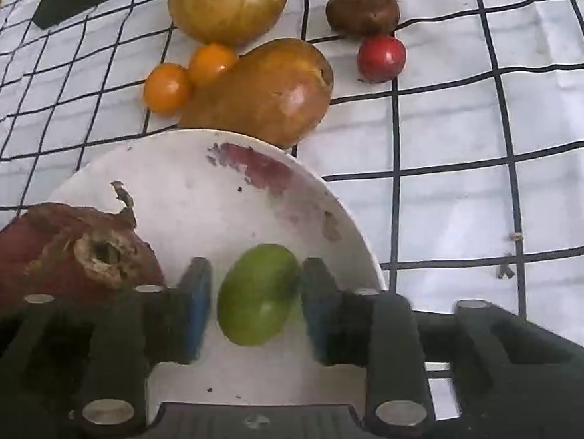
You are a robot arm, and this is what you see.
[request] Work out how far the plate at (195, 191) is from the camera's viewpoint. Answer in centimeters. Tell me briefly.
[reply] The depth of the plate at (195, 191) is 21.7 centimeters.
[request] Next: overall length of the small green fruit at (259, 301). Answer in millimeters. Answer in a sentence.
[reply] The estimate for the length of the small green fruit at (259, 301) is 39 millimeters.
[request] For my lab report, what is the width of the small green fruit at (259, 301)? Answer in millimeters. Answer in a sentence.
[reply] Width-wise, the small green fruit at (259, 301) comes in at 27 millimeters.
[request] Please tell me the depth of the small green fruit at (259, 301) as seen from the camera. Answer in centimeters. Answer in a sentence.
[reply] The camera sees the small green fruit at (259, 301) at a depth of 16.4 centimeters.
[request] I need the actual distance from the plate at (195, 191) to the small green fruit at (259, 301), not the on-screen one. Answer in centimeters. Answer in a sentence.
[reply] In the real scene, the plate at (195, 191) and the small green fruit at (259, 301) are separated by 6.8 centimeters, point to point.
